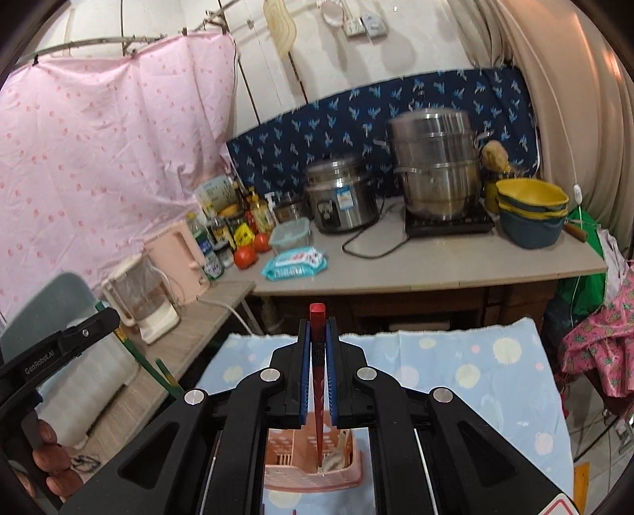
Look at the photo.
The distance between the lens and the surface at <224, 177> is 1.18 m.
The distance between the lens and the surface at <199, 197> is 1.02 m.
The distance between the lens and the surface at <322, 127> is 0.94 m.
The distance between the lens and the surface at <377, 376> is 0.07 m.
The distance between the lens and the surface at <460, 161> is 0.55 m.
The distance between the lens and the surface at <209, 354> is 0.55 m.
